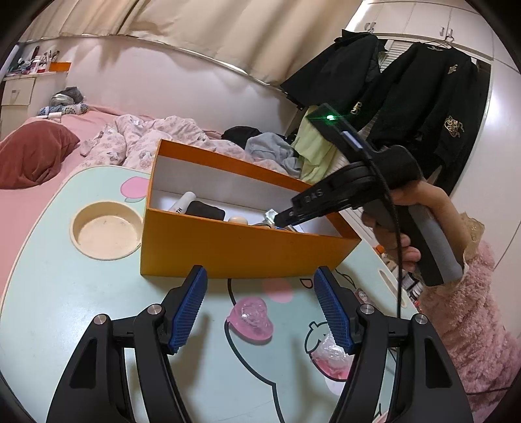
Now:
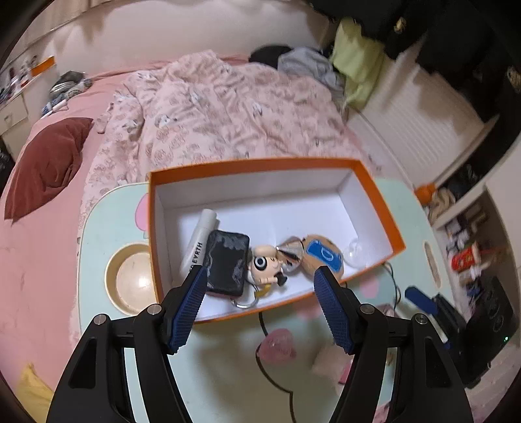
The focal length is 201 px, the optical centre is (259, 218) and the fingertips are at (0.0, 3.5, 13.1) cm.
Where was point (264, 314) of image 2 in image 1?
[233, 281]
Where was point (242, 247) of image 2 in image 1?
[218, 215]
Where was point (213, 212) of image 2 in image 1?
[195, 195]
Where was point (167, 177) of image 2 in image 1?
[171, 151]
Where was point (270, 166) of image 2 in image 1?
[252, 173]
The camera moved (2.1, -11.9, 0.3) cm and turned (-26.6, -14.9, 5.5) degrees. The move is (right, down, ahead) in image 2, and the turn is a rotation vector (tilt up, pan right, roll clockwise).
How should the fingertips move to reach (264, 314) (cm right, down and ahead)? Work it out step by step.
In image 1: (233, 281)
Lens distortion: small
Without the rotation = (233, 281) rotated by (26.6, 14.9, -5.5) degrees = (288, 185)
Shift in y = 185 − 314 = -129 px
Pixels from centre = 185 − 218 = -33 px
Depth = (focal length × move down − pixels from centre × move ahead) ÷ shift = (201 × (-11.9) − (-33) × 0.3) ÷ (-129) = (-2391.9 − (-9.9)) ÷ (-129) = -2382 ÷ (-129) = 18.5 cm
Right of the camera ≈ 0.5 cm
Down from the camera ≈ 9.7 cm
From the fingertips = (right, down, depth) − fingertips = (0.5, 9.7, 18.5) − (0.0, 3.5, 13.1) = (0.5, 6.2, 5.4) cm
Is that point where the fingertips would close? no
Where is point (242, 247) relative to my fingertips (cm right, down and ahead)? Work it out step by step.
In image 1: (218, 215)
Lens distortion: small
Without the rotation = (218, 215) rotated by (26.6, 14.9, -5.5) degrees = (265, 116)
Shift in y = 116 − 247 = -131 px
Pixels from centre = 116 − 218 = -102 px
Depth = (focal length × move down − pixels from centre × move ahead) ÷ shift = (201 × (-11.9) − (-102) × 0.3) ÷ (-131) = (-2391.9 − (-30.6)) ÷ (-131) = -2361.3 ÷ (-131) = 18.0 cm
Right of the camera = (x − centre x) × depth ÷ focal length = (242 − 259) × 18.0 ÷ 201 = -1.5 cm
Down from the camera = (y − centre y) × depth ÷ focal length = (247 − 218) × 18.0 ÷ 201 = 2.6 cm
From the fingertips = (right, down, depth) − fingertips = (-1.5, 2.6, 18.0) − (0.0, 3.5, 13.1) = (-1.5, -0.9, 4.9) cm
Is that point where the fingertips would close? no
